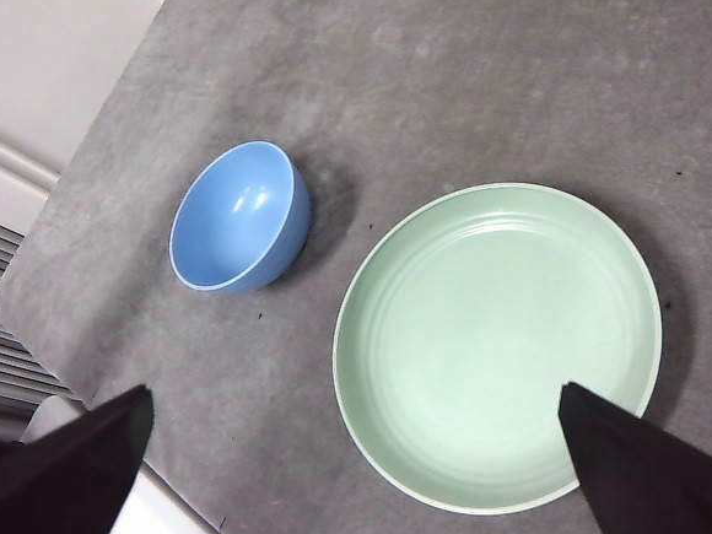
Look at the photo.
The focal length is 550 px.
how far is it the plate at [496, 345] to the spot at [605, 252]
(in meters) roughly 0.083 m
Check: the bowl at [238, 216] nearer than 1.1 m to camera? Yes or no? yes
Which is further off, the spot at [481, 491] or the spot at [152, 182]? The farther one is the spot at [152, 182].
please estimate depth for the spot at [605, 252]
(in meters) About 0.315 m from the camera.
